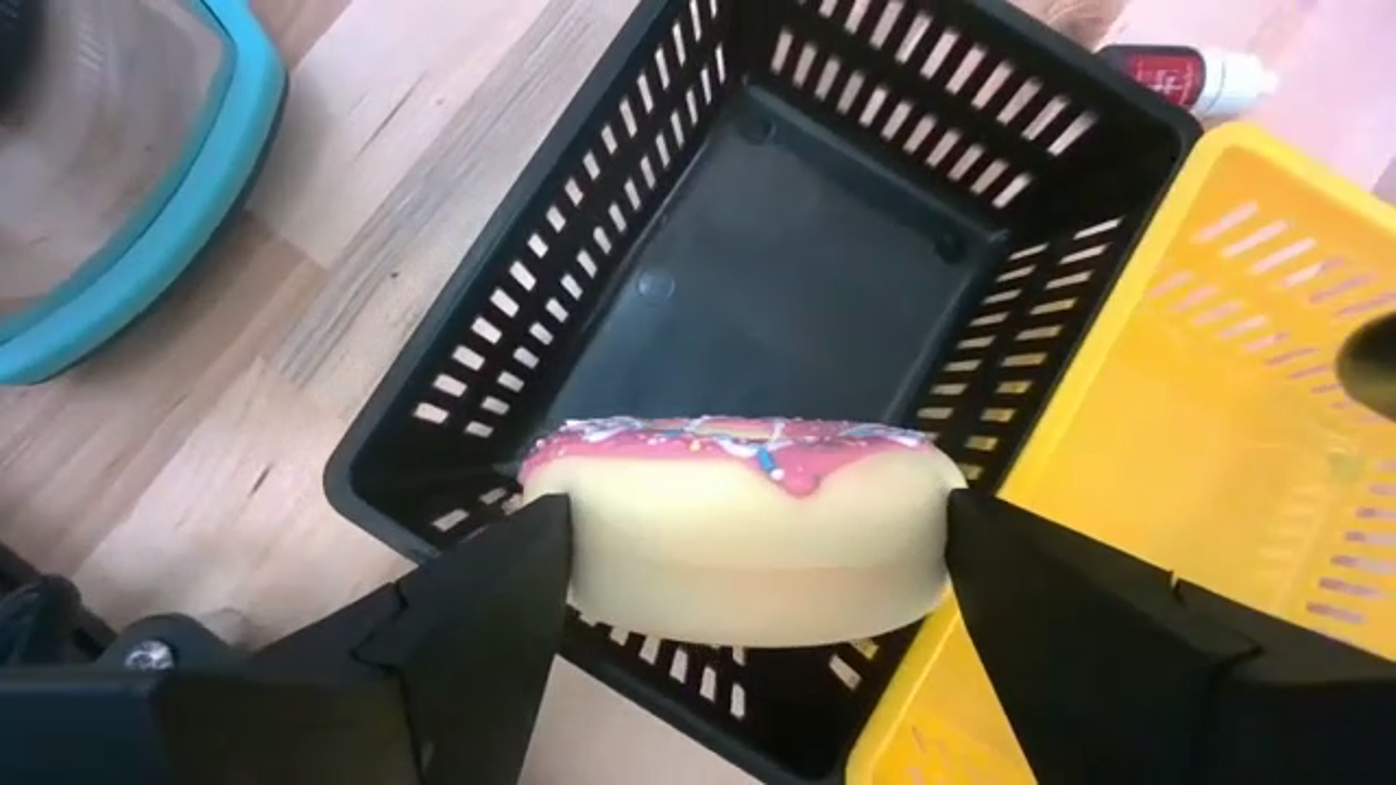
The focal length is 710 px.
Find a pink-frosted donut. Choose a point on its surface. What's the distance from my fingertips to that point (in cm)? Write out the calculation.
Where the fingertips would meet: at (768, 522), depth ≈ 11.0 cm
Pink-frosted donut: at (742, 513), depth ≈ 9.1 cm
Forward = object depth - fingertip depth = 9.1 - 11.0 = -1.9 cm
Right of the fingertips ≈ -0.5 cm
Down from the fingertips ≈ -0.4 cm
Distance = √(forward² + right² + down²) = √((-1.9)² + (-0.5)² + (-0.4)²) = 2.0 cm
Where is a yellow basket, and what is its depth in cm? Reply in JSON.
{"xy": [1222, 415], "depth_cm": 19.7}
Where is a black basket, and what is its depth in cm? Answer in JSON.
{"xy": [788, 260], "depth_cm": 19.6}
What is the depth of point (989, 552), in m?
0.09
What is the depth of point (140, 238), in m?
0.17
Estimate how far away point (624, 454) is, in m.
0.10
